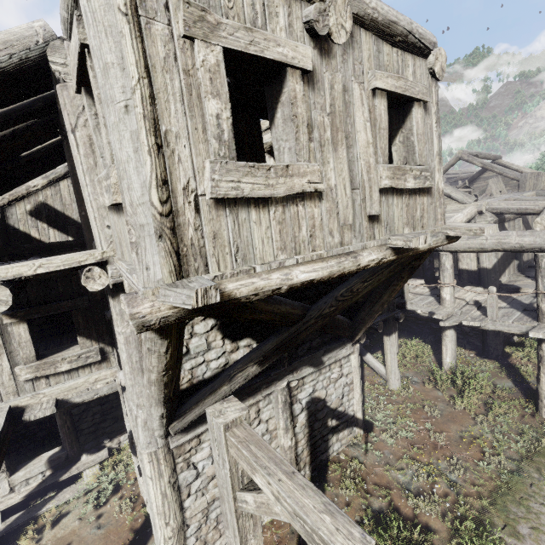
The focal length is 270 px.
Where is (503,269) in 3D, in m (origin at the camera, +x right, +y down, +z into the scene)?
(8.73, -0.11, 10.29)

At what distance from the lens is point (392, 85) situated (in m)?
3.53

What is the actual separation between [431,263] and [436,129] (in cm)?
838

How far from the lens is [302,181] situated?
284cm

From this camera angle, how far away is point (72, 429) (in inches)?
308

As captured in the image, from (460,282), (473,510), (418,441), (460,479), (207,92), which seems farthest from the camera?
(460,282)

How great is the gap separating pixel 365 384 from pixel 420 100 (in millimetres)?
8322

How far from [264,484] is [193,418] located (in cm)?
269

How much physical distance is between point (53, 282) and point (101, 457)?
588 cm

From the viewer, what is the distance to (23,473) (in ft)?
23.9

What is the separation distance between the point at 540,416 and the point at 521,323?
2555 millimetres

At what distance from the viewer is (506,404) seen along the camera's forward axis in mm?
7730

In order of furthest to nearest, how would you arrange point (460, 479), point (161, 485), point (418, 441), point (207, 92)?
point (418, 441), point (460, 479), point (161, 485), point (207, 92)

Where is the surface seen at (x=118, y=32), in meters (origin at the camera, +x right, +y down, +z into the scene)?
(-1.04, -1.63, 1.85)

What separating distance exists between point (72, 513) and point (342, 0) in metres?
11.6

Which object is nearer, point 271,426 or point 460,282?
point 271,426

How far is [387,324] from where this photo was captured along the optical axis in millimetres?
8523

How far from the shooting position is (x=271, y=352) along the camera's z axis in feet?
14.2

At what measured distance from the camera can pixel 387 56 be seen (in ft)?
11.8

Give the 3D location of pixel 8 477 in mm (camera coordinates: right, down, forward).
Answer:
(-6895, 5358, 7129)

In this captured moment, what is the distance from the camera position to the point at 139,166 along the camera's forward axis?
1.98 meters

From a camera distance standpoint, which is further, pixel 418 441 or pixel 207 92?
pixel 418 441

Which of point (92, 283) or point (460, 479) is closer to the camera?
point (92, 283)
